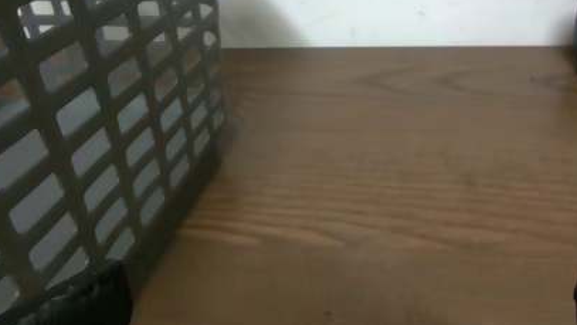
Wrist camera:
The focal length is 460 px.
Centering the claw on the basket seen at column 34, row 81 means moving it twelve centimetres left and one centimetre up.
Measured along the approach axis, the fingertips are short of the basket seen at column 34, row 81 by ten centimetres.
